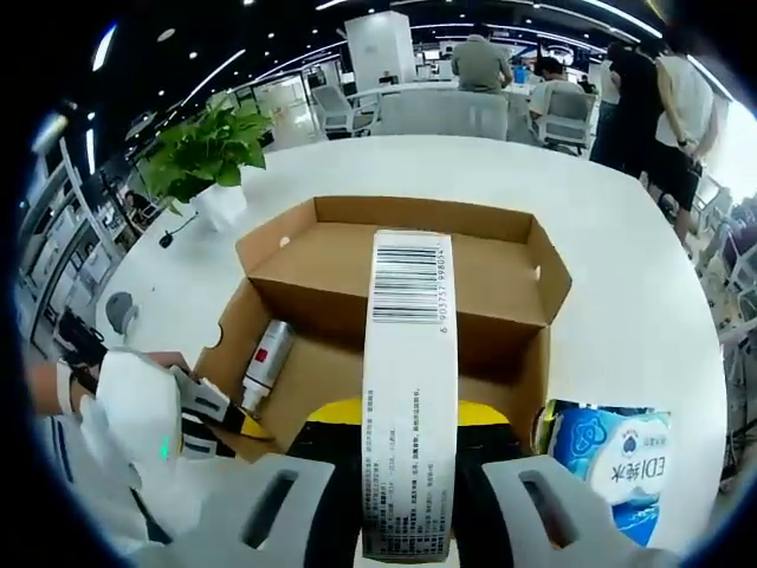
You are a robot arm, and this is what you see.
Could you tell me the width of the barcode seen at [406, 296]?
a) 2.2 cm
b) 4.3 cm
a) 2.2 cm
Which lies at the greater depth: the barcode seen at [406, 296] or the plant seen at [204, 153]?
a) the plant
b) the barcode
a) the plant
